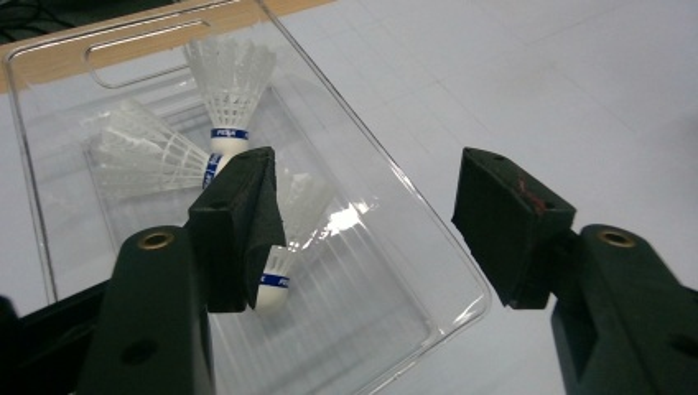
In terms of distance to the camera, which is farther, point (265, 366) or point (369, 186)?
point (369, 186)

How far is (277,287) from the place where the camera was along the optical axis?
7.73 inches

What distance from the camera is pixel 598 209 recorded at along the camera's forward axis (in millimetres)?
267

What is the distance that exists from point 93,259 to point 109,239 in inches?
0.58

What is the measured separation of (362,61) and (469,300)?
0.230m

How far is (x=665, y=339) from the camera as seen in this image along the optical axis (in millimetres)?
52

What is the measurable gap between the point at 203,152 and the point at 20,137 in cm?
15.0

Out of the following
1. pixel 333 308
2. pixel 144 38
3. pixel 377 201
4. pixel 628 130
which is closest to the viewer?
pixel 333 308

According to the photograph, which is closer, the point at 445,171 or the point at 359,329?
the point at 359,329

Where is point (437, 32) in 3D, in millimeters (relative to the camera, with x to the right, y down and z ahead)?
(92, -170, 366)

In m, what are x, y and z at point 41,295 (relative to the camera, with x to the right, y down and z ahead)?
(-0.179, 0.058, 0.207)

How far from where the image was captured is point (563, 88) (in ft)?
1.101

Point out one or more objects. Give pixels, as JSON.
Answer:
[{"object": "clear plastic tray", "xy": [374, 316]}]

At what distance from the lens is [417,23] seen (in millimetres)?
371

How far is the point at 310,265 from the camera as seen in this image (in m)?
0.228

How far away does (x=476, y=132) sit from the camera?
29.9 cm

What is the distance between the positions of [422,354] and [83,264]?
213mm

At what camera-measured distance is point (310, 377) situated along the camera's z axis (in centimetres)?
19.5
